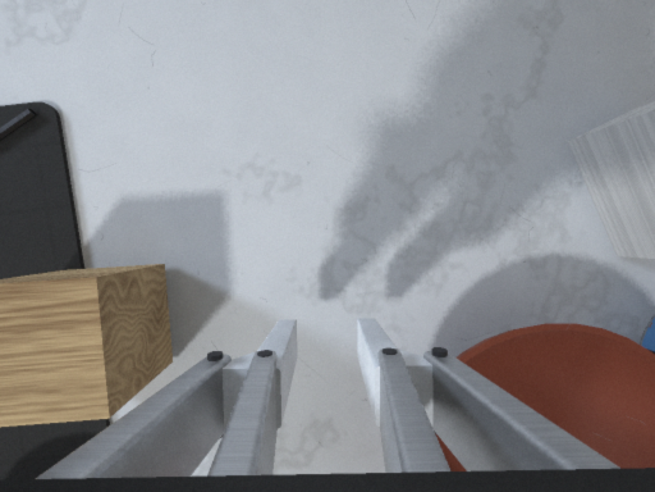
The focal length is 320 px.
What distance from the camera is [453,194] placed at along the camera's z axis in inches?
7.01

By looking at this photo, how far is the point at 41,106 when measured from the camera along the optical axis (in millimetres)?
167

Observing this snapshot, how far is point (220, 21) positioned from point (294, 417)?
218 millimetres

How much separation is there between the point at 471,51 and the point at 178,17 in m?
0.157

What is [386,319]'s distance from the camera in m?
0.180

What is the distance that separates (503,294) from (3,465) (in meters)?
0.288

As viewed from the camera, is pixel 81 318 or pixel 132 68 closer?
pixel 81 318

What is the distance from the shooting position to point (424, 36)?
0.571 ft

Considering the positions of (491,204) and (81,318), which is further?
(491,204)

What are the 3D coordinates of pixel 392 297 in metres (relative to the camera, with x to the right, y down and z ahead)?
(0.036, 0.029, 0.179)

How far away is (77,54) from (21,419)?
0.173m

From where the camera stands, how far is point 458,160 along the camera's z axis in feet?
0.582

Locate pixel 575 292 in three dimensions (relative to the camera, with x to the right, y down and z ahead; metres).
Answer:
(0.140, 0.026, 0.182)

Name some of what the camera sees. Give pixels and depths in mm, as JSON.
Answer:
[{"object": "bowl", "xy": [576, 386], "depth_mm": 175}, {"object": "cube", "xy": [81, 342], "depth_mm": 119}]

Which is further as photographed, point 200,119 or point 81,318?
point 200,119

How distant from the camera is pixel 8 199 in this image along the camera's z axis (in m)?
0.168

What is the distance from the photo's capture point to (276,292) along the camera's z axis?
0.177m

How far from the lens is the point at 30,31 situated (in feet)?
0.550
